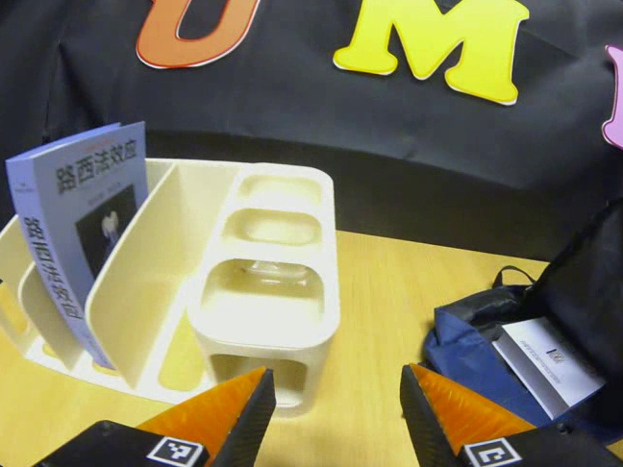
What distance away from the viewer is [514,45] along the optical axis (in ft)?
1.164

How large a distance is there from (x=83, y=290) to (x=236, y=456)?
0.672 ft

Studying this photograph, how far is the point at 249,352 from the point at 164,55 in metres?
0.624

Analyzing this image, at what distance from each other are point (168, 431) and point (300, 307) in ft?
0.412

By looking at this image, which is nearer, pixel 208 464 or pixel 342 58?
pixel 208 464

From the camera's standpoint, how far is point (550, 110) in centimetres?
39.0

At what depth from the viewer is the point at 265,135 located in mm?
524

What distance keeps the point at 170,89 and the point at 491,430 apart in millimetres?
673

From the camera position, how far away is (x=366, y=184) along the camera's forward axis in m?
0.542

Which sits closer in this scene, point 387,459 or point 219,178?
point 387,459

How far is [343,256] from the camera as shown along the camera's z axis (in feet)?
1.666

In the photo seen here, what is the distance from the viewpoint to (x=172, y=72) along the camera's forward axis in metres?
0.473

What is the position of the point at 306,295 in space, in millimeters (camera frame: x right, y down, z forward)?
(-4, 48, 202)

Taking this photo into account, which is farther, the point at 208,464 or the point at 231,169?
the point at 231,169

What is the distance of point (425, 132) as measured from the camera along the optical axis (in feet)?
1.573

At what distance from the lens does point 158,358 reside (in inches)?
10.63

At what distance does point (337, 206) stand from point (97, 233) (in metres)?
0.434

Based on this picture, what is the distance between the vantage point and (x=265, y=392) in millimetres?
117

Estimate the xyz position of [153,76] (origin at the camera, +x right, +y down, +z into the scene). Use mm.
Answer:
(-326, -360, 475)

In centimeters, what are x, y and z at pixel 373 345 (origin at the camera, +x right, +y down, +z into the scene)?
(7.0, 14.7, 32.3)

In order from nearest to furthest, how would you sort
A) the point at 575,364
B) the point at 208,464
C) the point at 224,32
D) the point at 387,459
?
1. the point at 208,464
2. the point at 387,459
3. the point at 575,364
4. the point at 224,32

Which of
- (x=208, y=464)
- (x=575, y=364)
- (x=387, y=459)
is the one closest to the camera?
(x=208, y=464)

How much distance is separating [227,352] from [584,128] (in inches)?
26.97
